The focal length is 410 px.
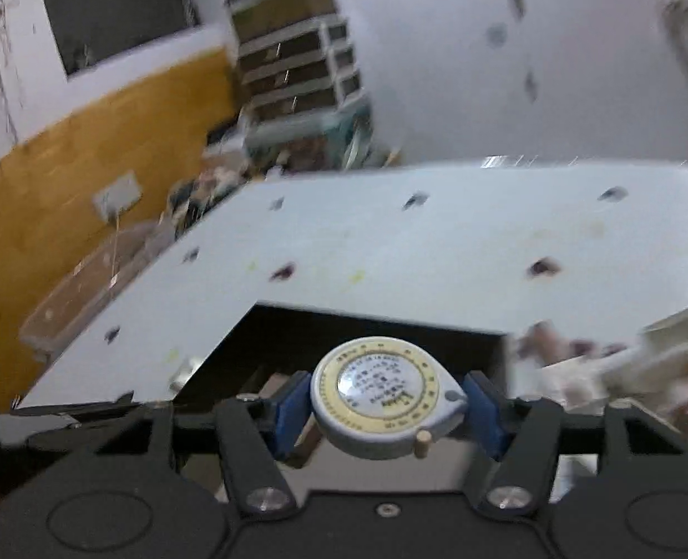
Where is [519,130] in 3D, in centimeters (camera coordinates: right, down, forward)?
(53.5, -46.6, 113.8)

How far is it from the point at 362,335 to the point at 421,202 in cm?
29.4

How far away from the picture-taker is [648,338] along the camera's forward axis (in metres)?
0.214

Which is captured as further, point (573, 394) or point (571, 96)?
point (571, 96)

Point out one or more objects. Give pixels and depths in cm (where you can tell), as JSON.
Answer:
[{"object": "tape measure", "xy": [385, 400], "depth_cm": 11.3}, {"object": "box", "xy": [372, 331]}]

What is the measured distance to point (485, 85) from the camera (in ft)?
3.651

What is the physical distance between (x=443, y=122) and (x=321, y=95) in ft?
1.337

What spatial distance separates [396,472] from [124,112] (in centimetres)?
132.0

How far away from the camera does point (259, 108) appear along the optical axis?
1.277m

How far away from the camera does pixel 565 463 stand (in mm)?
200

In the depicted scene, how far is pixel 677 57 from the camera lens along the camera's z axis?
740 millimetres

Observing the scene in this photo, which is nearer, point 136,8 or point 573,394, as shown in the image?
point 573,394

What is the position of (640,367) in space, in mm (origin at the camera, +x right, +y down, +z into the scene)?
(172, 53, 193)

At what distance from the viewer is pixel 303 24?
1048 mm

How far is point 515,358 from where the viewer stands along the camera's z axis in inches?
11.11

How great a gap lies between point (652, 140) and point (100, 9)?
72.54 inches

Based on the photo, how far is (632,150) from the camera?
3.198ft

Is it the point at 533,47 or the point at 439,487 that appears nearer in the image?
the point at 439,487
